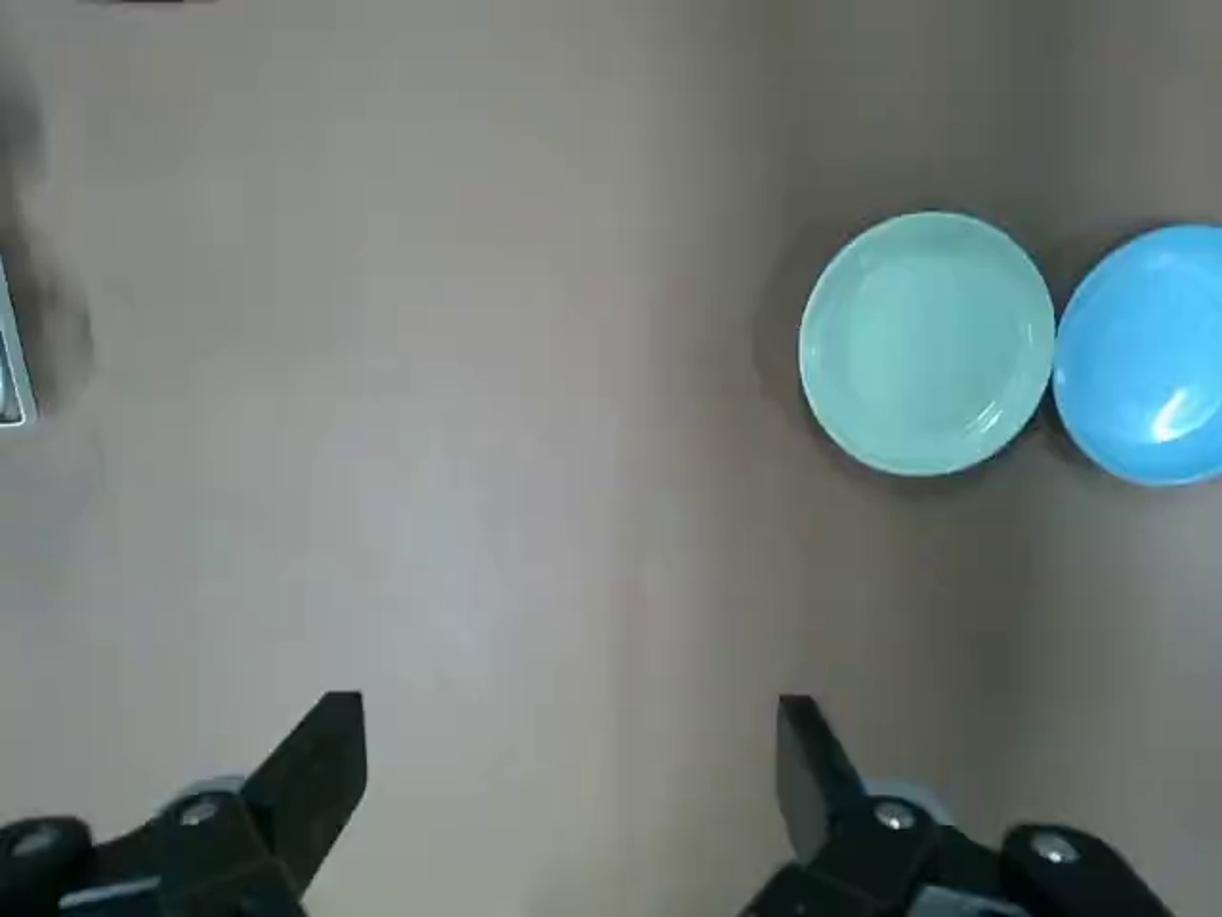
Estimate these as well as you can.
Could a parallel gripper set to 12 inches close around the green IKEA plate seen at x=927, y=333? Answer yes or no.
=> yes
